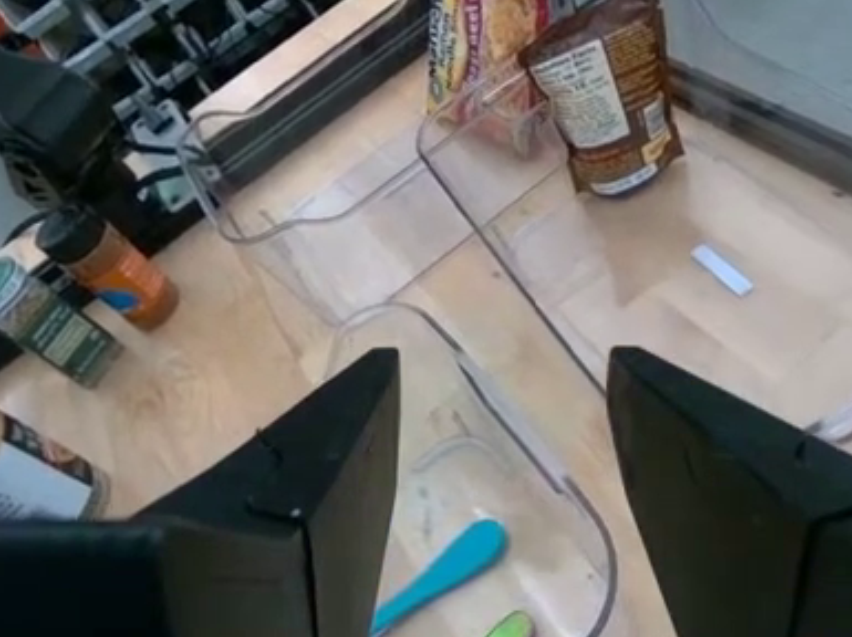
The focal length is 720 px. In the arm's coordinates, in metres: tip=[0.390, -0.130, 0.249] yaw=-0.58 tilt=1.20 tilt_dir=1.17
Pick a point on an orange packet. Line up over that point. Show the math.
Orange packet: pixel (479, 14)
Where the gripper would land: below the image
Offset right in the image ≈ -0.034 m
Offset up in the image ≈ 0.387 m
Image right, in the arm's axes = (cos(yaw), sin(yaw)) = (cos(-0.58), sin(-0.58)) = (0.836, -0.548)
Image up, in the arm's axes = (-sin(yaw), cos(yaw)) = (0.548, 0.836)
Move = offset right · image right + offset up · image up = -0.034 · (0.836, -0.548) + 0.387 · (0.548, 0.836) = (0.184, 0.342) m
Target = tip + move = (0.390, -0.130) + (0.184, 0.342) = (0.574, 0.212) m
Distance to move = √(0.184² + 0.342²) = 0.388 m
Already lined up (within 0.02 m)? 0.388 ≥ 0.02, so no
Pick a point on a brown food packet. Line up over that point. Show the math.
Brown food packet: pixel (605, 89)
Where the gripper would land: below the image
Offset right in the image ≈ 0.028 m
Offset up in the image ≈ 0.277 m
Image right, in the arm's axes = (cos(yaw), sin(yaw)) = (cos(-0.58), sin(-0.58)) = (0.836, -0.548)
Image up, in the arm's axes = (-sin(yaw), cos(yaw)) = (0.548, 0.836)
Move = offset right · image right + offset up · image up = 0.028 · (0.836, -0.548) + 0.277 · (0.548, 0.836) = (0.175, 0.216) m
Target = tip + move = (0.390, -0.130) + (0.175, 0.216) = (0.565, 0.086) m
Distance to move = √(0.175² + 0.216²) = 0.278 m
Already lined up (within 0.02 m)? 0.278 ≥ 0.02, so no
